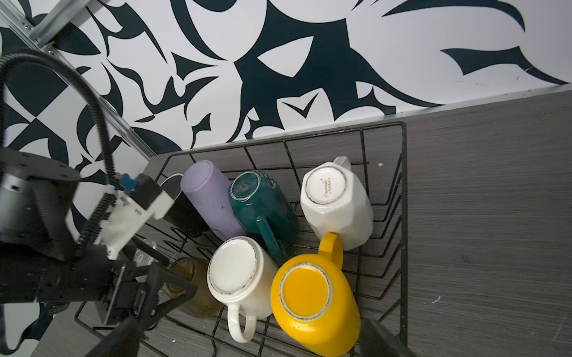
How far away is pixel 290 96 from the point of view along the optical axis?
0.56 meters

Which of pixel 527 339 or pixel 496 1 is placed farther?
pixel 496 1

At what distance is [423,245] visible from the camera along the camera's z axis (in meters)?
0.35

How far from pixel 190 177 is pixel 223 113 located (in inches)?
12.93

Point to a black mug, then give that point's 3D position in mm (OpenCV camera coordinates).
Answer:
(182, 210), at (-185, 53, 404)

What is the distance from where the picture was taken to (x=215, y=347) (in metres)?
0.34

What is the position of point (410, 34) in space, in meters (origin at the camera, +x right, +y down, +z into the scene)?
(0.195, -0.217, 0.439)

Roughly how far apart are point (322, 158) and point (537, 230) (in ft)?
0.98

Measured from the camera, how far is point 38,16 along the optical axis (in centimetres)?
52.2

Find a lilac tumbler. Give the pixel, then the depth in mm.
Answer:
(208, 198), 349 mm

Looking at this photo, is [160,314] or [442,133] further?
[442,133]

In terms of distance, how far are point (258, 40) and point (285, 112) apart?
16.1 centimetres

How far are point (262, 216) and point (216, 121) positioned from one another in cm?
42.9

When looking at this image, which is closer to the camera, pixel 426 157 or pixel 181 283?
pixel 181 283

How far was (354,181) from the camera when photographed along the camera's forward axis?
0.913 feet

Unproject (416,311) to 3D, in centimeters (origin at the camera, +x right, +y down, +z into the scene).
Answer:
(15.0, 14.8, 30.4)

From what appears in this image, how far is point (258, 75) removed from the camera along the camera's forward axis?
1.779ft

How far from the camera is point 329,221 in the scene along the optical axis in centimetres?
28.1

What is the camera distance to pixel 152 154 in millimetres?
832

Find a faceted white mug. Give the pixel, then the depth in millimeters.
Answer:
[335,201], 271 millimeters

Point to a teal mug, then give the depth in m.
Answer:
[261, 205], 0.319 m
